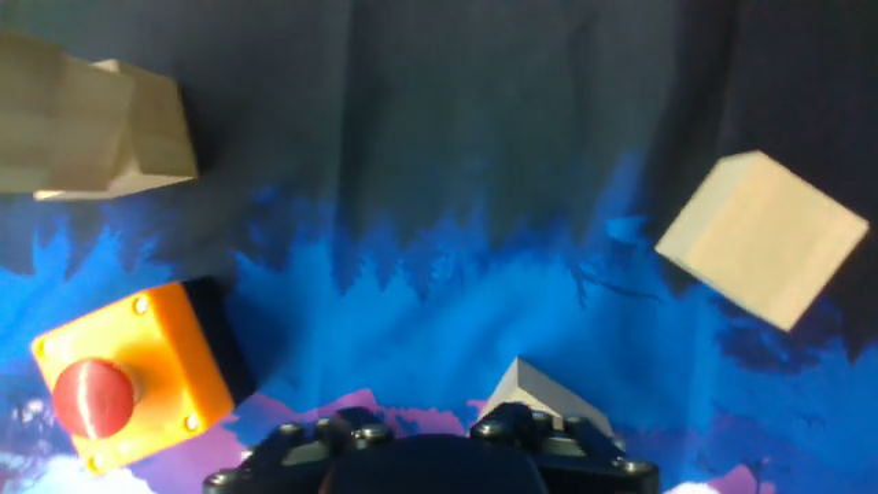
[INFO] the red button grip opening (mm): 40
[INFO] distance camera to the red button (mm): 293
